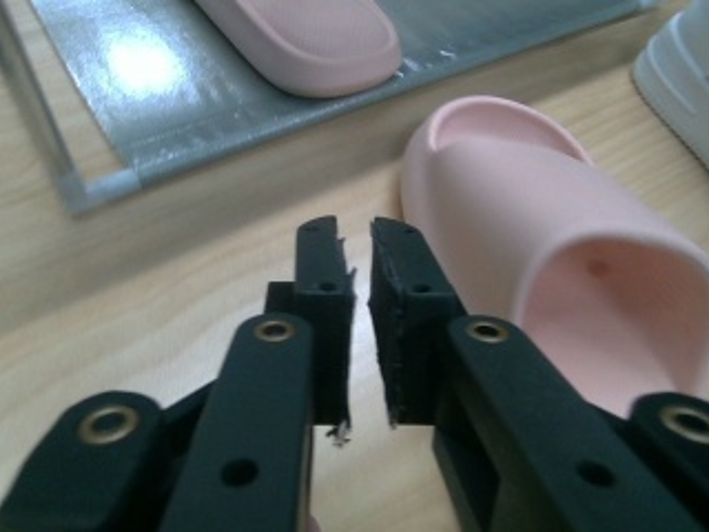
pixel [45, 41] camera distance: 266 millimeters
more distant of pixel [27, 451] / pixel [342, 45]: pixel [342, 45]
distance between pixel [98, 477] and pixel [269, 196]: 201 millimeters
deeper of pixel [98, 477] and pixel [269, 196]: pixel [269, 196]
pixel [193, 251] distance to camera: 218 millimeters
pixel [665, 331] camera depth: 195 millimeters
